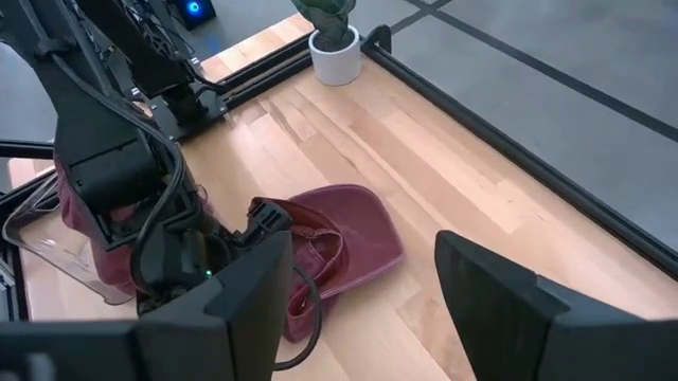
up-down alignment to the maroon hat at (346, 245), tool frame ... 18 cm down
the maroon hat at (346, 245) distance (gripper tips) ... 38 cm
